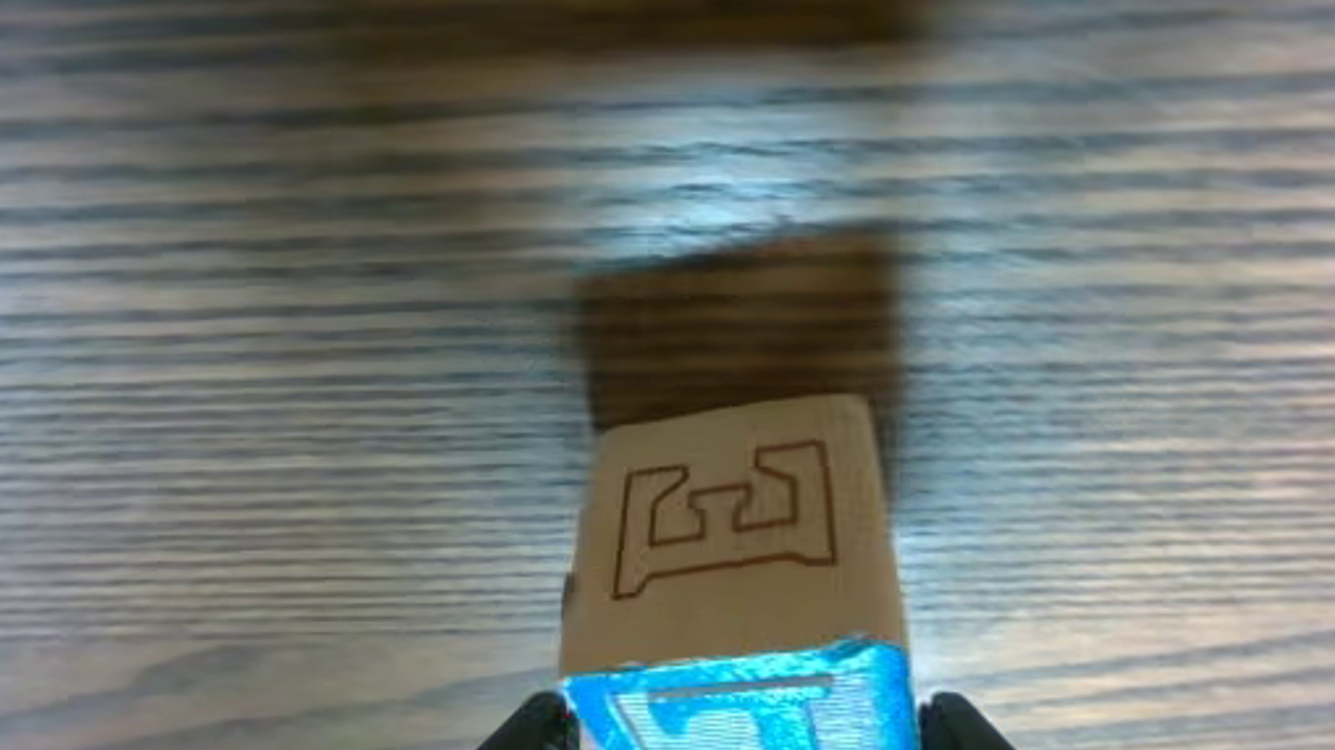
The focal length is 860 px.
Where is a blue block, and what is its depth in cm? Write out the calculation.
Location: (780, 725)
Edges: (603, 747), (911, 711)
Apparent size = sqrt((911 - 603)^2 + (747 - 711)^2) = 310 px
Real size: about 3.0 cm
Distance from the camera = focal length * real size / apparent size = 860 * 3.0 / 310 = 8.3 cm
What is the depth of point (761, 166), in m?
0.072
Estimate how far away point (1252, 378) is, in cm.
8.7
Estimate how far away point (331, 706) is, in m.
0.139
